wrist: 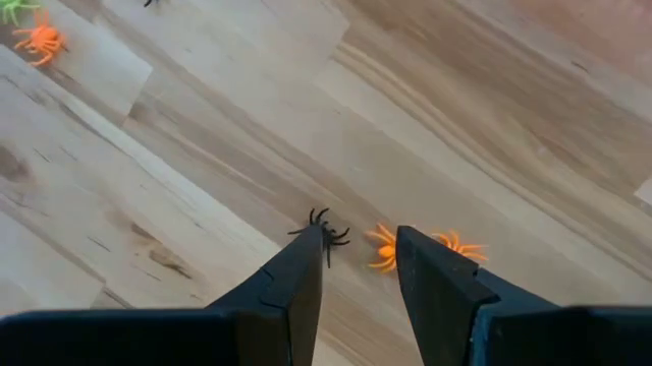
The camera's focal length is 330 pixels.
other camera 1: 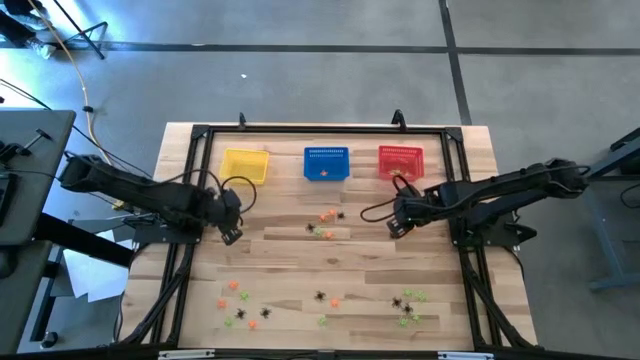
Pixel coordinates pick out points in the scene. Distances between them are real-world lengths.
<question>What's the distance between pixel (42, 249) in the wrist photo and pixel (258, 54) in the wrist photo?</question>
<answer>roughly 195 mm</answer>
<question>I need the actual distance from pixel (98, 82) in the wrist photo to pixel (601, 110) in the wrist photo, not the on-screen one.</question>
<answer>~284 mm</answer>
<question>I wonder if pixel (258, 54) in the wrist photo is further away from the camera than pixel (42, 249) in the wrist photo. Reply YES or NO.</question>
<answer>NO</answer>
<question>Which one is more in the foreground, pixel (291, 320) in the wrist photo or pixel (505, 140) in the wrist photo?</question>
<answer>Pixel (291, 320) in the wrist photo is in front.</answer>
